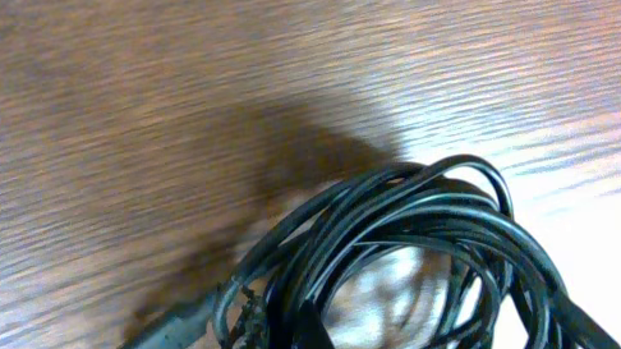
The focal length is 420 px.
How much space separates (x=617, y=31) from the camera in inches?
6.42

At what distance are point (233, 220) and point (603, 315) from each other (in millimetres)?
189

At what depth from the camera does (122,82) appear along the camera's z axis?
103mm

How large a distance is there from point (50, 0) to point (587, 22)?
0.572ft

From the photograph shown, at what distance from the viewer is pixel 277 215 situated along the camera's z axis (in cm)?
12.7

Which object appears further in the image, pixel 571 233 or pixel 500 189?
pixel 571 233

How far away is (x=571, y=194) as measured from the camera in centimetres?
17.4

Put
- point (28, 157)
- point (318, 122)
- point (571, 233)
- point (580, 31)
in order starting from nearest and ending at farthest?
point (28, 157), point (318, 122), point (580, 31), point (571, 233)

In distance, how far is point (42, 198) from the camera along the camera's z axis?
0.102 meters

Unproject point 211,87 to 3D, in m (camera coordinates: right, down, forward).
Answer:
(-0.027, -0.024, 0.111)

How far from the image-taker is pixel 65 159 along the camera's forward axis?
4.00 inches

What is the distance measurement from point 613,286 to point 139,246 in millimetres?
211

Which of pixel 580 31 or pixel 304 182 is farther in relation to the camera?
pixel 580 31

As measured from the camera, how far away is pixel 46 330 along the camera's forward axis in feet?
0.358

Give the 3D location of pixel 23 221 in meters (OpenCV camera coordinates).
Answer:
(-0.073, 0.012, 0.101)

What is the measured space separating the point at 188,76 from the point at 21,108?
0.133ft

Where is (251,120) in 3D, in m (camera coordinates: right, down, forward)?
(-0.017, -0.015, 0.117)

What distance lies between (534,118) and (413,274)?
0.073 meters

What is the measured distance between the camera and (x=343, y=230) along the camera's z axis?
10.8cm

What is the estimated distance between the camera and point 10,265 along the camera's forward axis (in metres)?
0.102

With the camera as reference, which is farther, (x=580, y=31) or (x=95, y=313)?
(x=580, y=31)

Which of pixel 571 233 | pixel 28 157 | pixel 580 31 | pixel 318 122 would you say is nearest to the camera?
pixel 28 157
